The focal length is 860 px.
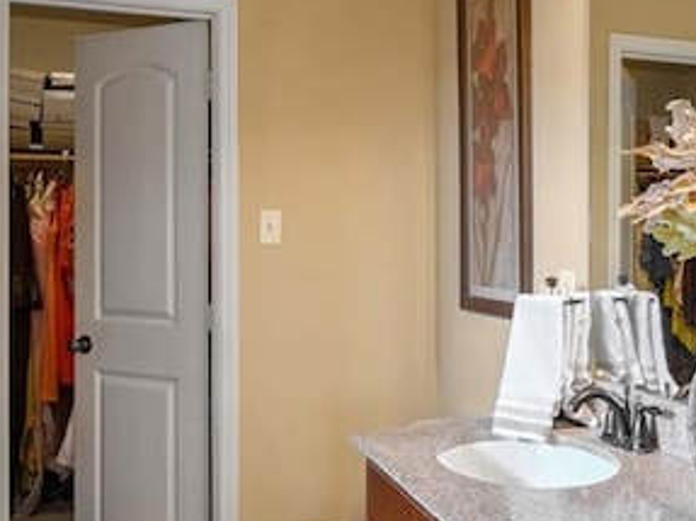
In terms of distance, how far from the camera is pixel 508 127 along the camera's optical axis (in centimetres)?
241

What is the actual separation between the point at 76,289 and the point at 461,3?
1673 mm

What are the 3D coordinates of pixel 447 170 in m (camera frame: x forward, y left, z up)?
(2.93, -0.35, 0.31)

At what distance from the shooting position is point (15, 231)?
4034mm

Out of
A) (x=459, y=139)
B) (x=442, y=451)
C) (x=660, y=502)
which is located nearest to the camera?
(x=660, y=502)

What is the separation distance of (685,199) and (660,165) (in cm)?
11

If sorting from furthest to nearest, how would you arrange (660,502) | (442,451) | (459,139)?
(459,139)
(442,451)
(660,502)

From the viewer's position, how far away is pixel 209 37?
2888 mm

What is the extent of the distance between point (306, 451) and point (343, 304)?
0.51 metres

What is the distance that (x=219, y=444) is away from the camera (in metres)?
2.89

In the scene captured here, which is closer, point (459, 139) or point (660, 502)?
point (660, 502)

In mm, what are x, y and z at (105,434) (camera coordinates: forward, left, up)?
(3169, 818, -598)

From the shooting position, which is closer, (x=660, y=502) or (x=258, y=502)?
(x=660, y=502)

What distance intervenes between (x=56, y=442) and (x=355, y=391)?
183cm

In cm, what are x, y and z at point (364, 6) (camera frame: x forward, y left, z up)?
(296, -6, 88)

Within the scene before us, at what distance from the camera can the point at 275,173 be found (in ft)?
9.53

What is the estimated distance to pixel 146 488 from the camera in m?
3.08

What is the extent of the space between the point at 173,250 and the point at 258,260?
0.96ft

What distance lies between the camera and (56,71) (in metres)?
4.32

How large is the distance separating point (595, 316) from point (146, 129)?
68.9 inches

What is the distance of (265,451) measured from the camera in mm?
2939

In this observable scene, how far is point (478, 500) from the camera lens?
144cm

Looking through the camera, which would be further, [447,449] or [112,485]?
[112,485]
